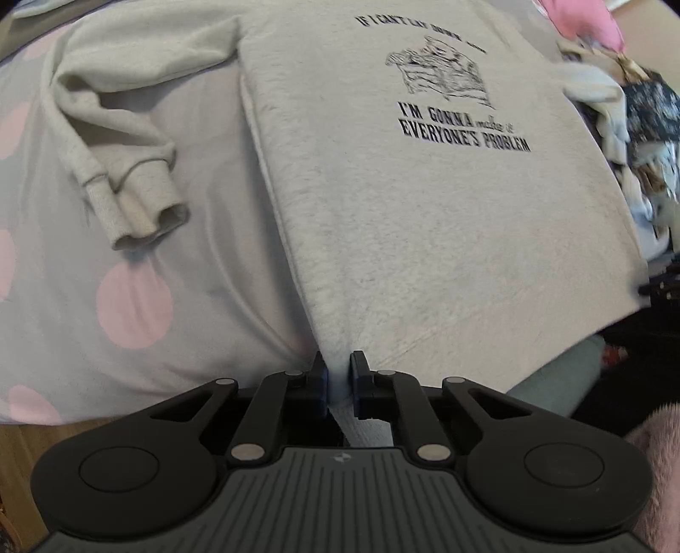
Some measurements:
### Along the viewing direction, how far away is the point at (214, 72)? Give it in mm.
236 millimeters

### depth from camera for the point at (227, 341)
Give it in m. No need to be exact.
0.24 meters

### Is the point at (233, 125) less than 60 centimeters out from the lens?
yes

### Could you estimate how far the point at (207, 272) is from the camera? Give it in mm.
237 millimeters

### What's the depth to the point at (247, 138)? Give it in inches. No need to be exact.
10 inches

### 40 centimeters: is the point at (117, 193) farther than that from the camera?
no

